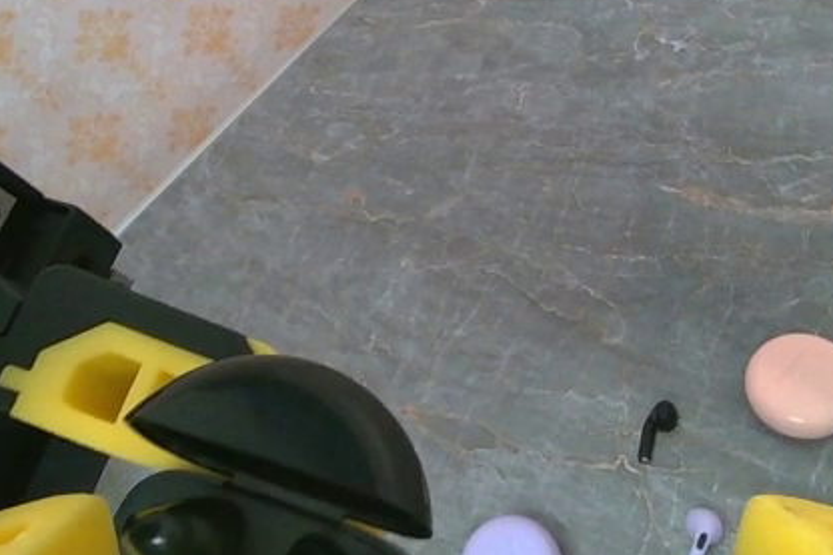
For a robot that picked up the pink case at (805, 385), which way would it carry it to reach the black earbud at (655, 429), left or right in the frame? Format: JSON
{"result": "left"}
Please indicate whether the lavender earbud at (699, 539) is to the left or right of the robot's gripper in the image. Format: JSON
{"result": "right"}
Image question: is the lavender earbud at (699, 539) up or down from the black earbud at (655, 429)? Format: JSON
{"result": "down"}
